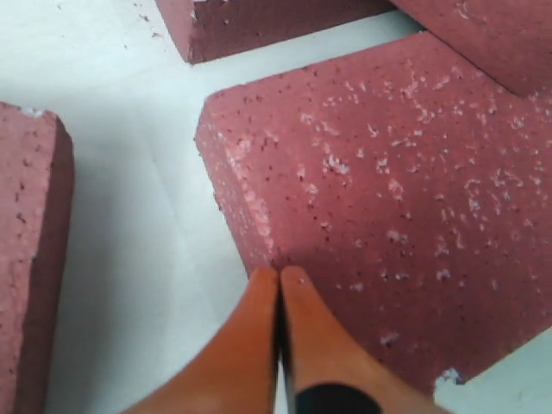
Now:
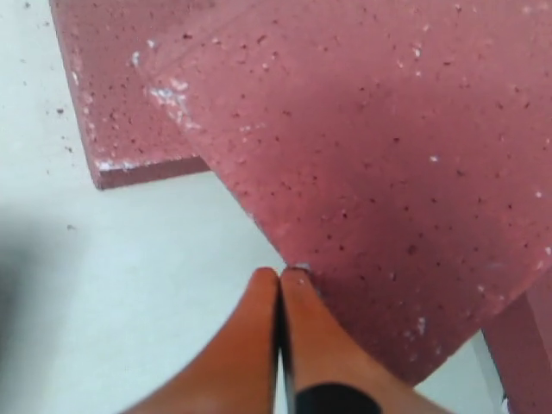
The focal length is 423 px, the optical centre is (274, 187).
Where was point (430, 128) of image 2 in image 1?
out of view
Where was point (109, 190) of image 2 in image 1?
[201, 64]
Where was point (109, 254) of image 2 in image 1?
hidden
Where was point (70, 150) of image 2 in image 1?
[146, 19]
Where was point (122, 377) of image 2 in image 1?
hidden
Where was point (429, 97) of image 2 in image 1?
out of view
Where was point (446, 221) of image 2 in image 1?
out of view
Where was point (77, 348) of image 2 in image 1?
[197, 249]
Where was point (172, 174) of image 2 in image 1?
[272, 32]
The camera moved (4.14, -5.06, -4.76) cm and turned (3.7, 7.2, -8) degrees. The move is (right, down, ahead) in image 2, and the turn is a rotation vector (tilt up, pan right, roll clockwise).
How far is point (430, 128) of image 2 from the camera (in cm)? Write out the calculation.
Same point in image 1: out of view, so can't triangulate
Estimated depth ≈ 11.7 cm
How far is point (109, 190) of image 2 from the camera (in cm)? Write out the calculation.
Same point in image 1: (201, 64)
Lens distortion: small
Corrected for the turn = (201, 64) rotated by (-3.7, -7.2, 8) degrees = (163, 77)
Shift in y = 77 - 190 = -113 px
Pixels from centre = 77 - 187 = -110 px
Depth = (focal length × move down - pixels from centre × move ahead) / shift = (423 × (-5.06) - (-110) × (-4.76)) / (-113) = (-2140.38 - 523.6) / (-113) = -2663.98 / (-113) = 23.6 cm
